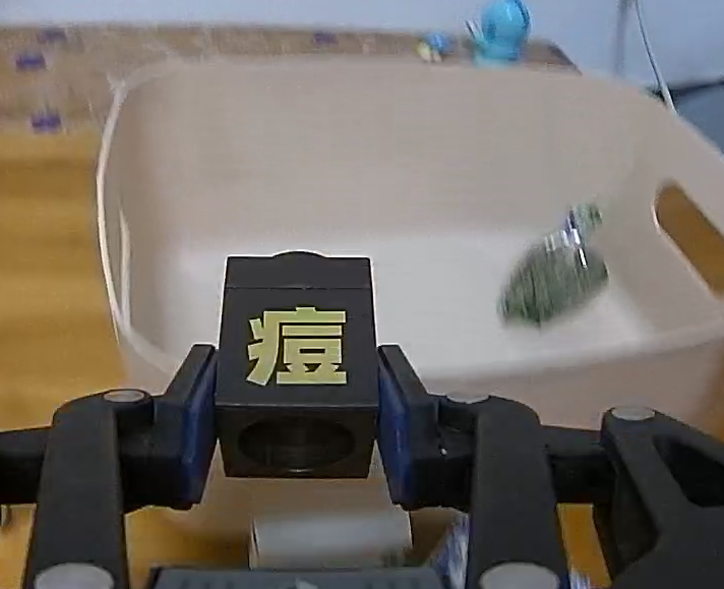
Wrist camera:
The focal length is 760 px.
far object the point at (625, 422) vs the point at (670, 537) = the point at (625, 422)
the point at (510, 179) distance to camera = 439 millimetres
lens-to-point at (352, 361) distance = 138 millimetres
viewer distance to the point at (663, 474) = 84 millimetres
